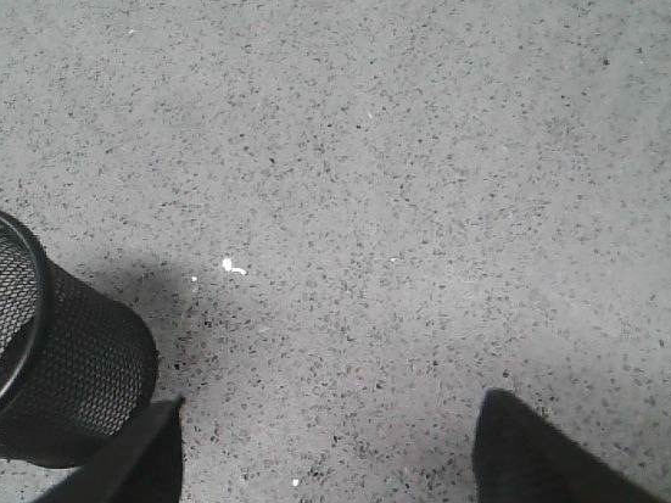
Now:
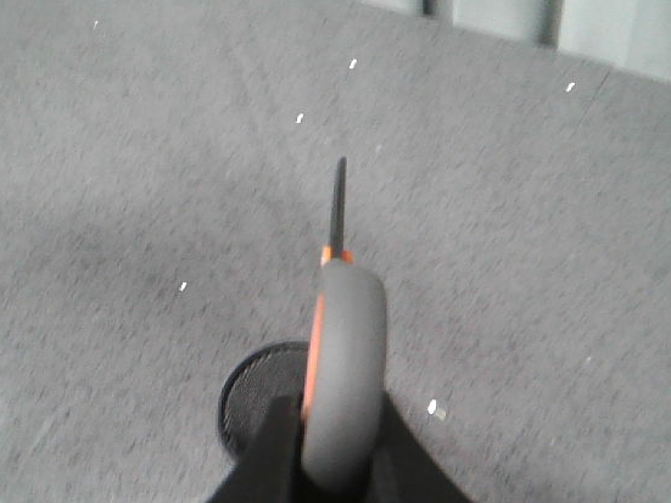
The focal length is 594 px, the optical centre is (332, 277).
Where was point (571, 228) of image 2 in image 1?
out of view
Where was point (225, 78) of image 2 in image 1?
out of view
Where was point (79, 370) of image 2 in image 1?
out of view
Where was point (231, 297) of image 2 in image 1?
out of view
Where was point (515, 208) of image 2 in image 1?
out of view
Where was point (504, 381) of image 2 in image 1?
[313, 201]
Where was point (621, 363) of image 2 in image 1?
[457, 133]
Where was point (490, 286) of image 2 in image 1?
[272, 84]
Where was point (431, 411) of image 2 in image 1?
[223, 269]
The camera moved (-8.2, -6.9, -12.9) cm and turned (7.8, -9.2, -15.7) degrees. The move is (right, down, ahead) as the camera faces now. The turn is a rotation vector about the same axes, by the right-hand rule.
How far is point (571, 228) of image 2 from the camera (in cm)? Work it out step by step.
Match in image 1: out of view, so can't triangulate
Depth by eye ≈ 49.9 cm
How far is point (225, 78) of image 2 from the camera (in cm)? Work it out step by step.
Match in image 1: out of view, so can't triangulate
Depth by eye ≈ 66.5 cm
